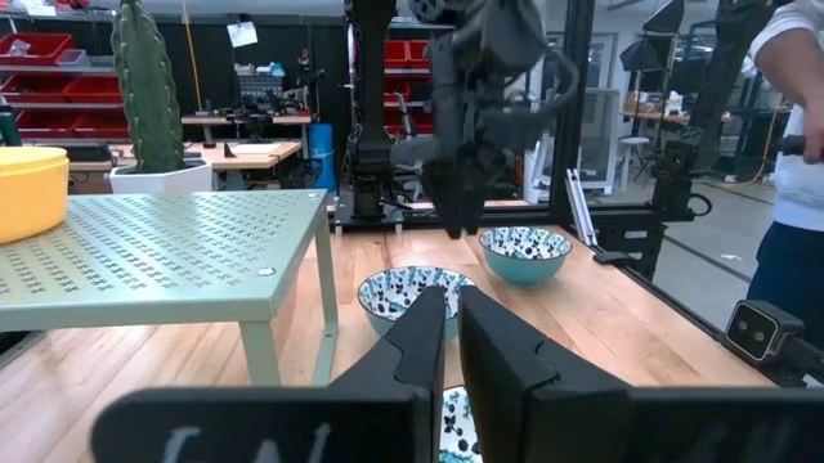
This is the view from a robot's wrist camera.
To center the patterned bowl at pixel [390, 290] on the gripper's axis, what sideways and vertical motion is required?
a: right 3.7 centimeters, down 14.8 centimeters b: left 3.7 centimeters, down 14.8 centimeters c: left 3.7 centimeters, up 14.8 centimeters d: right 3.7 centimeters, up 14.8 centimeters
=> b
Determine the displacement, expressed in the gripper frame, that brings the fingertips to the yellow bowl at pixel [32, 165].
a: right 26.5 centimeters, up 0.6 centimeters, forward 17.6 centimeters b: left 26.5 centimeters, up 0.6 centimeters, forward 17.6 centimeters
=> b
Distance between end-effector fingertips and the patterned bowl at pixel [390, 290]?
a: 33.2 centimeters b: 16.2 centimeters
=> a
